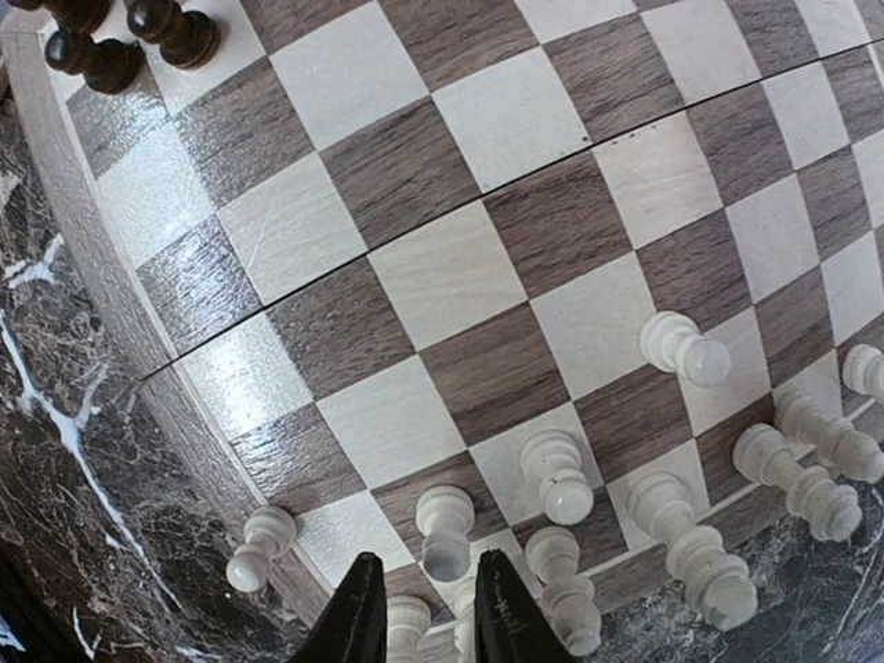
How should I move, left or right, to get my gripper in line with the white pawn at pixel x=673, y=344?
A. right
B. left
A
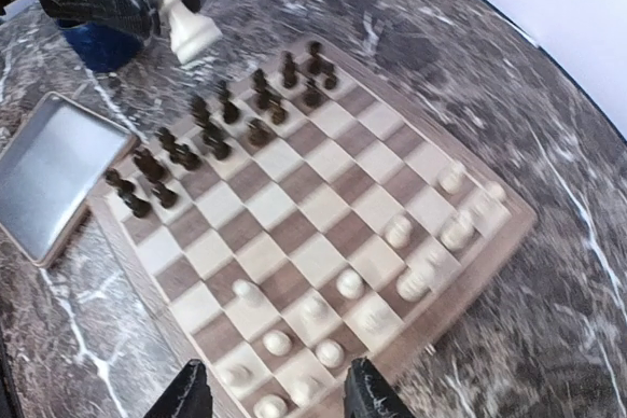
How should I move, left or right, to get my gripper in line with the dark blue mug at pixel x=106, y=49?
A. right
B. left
B
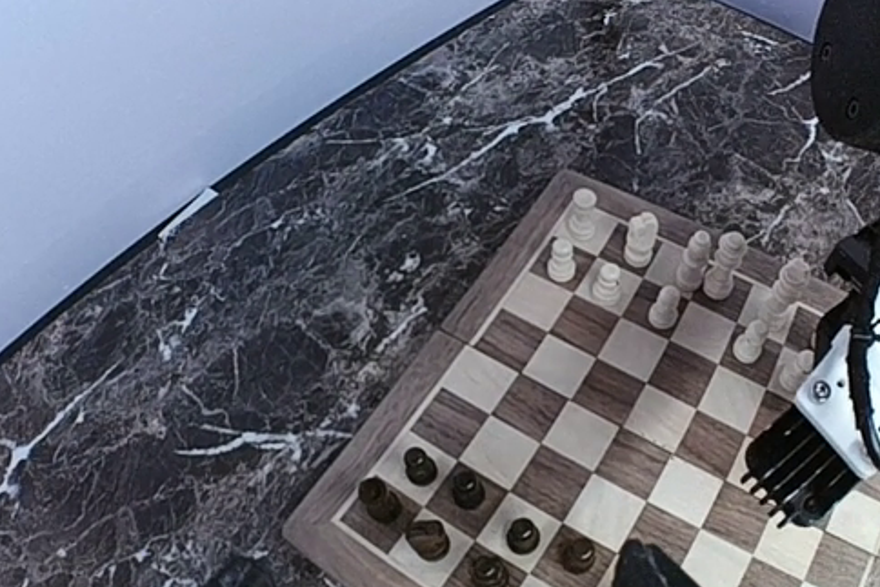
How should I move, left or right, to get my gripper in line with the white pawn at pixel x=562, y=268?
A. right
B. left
A
